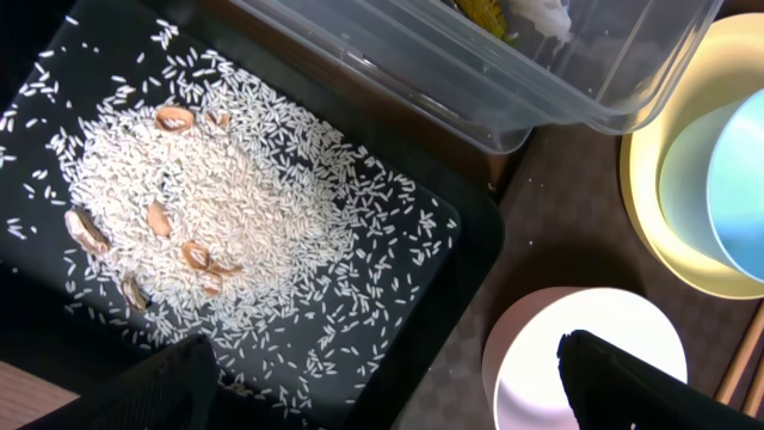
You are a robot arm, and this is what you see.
the black tray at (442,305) separation from fingertips ... 14.5 centimetres
side shift to align with the light blue bowl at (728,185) ... right: 23.6 centimetres
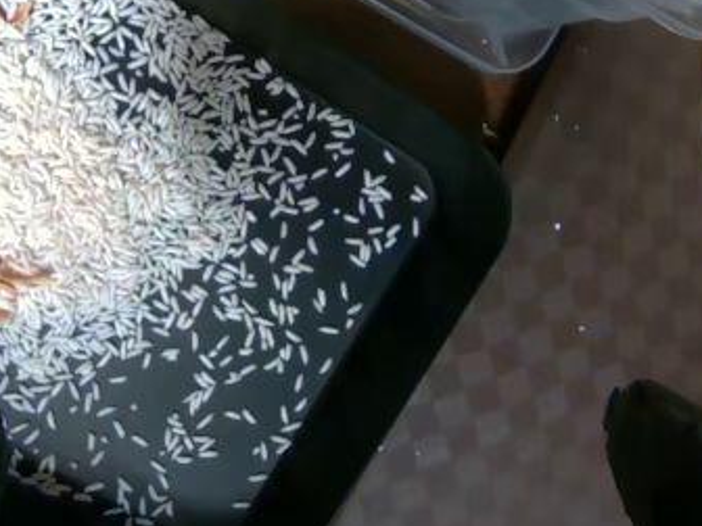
the black tray at (406,328) separation from fingertips ... 14.5 centimetres
